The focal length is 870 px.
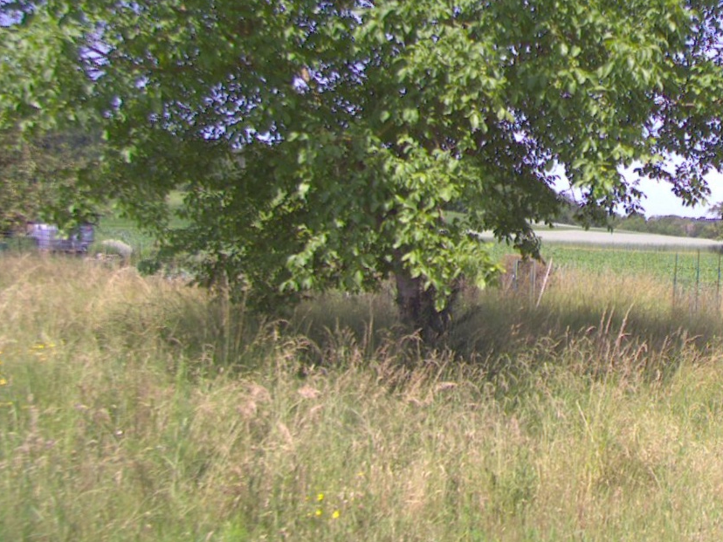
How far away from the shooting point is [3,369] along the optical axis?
22.4 ft

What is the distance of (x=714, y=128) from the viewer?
1053cm

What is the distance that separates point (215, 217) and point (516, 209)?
416cm

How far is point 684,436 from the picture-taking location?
6575 mm

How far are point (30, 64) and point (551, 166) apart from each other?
4354 millimetres

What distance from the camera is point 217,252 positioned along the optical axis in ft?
42.7

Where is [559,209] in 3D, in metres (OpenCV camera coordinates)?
(3.13, -0.94, 13.44)

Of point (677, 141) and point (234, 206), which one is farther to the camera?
point (234, 206)

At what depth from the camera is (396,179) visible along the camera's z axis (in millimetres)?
8511

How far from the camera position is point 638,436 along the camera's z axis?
679 centimetres

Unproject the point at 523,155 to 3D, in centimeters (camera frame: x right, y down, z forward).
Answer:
(214, -147, 1131)

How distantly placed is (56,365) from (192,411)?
1631 mm

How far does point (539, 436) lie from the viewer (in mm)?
6927

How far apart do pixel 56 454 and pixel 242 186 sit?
735 cm

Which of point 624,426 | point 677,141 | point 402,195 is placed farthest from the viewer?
point 677,141

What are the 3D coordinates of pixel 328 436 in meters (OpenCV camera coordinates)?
(-0.22, 1.17, 6.47)

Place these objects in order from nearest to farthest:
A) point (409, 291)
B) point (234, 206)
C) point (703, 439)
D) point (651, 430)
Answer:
point (651, 430) < point (703, 439) < point (409, 291) < point (234, 206)

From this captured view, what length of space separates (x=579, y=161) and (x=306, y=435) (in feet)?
11.5

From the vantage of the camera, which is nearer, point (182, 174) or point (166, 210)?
point (182, 174)

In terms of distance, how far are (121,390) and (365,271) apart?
7.63 ft

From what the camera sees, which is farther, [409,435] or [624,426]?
[409,435]

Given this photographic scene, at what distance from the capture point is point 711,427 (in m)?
8.05

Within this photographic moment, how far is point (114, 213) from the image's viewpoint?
13527 millimetres
